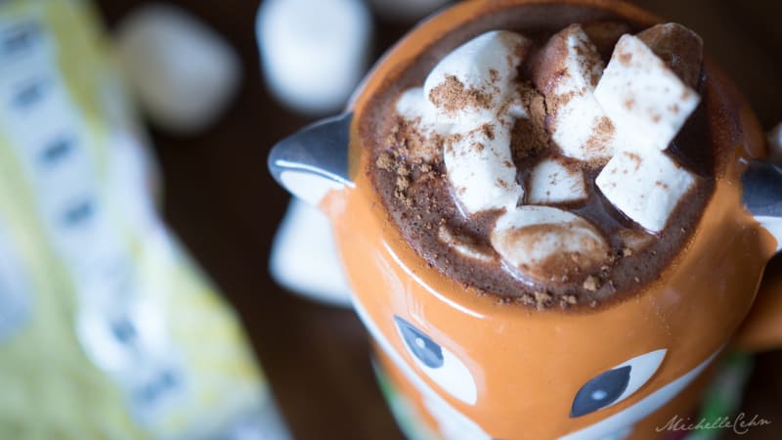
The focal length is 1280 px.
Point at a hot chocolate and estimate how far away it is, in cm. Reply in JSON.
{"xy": [547, 157], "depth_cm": 29.8}
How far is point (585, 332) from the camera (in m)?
0.29
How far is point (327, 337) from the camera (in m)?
0.43
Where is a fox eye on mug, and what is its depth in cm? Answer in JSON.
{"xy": [616, 383], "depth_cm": 29.9}
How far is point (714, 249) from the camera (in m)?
0.29
